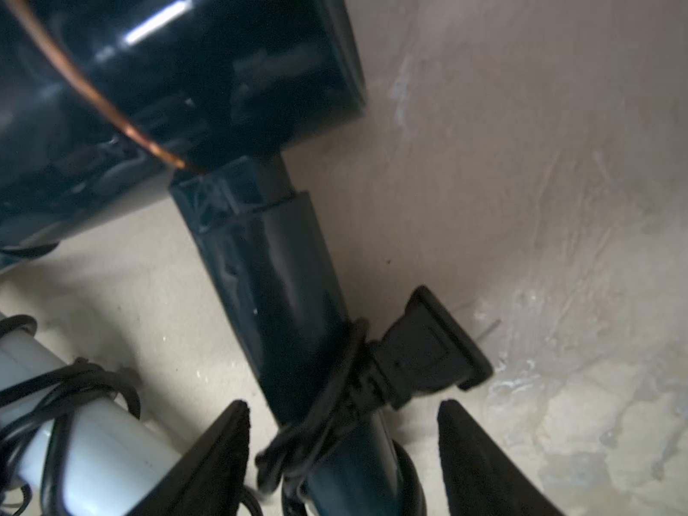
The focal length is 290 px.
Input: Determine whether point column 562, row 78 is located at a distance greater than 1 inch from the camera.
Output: Yes.
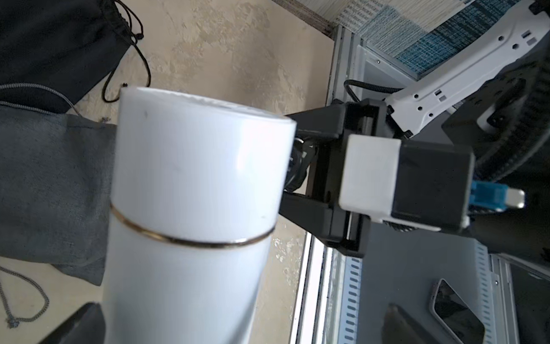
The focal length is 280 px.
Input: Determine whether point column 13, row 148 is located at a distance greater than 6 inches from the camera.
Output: Yes.
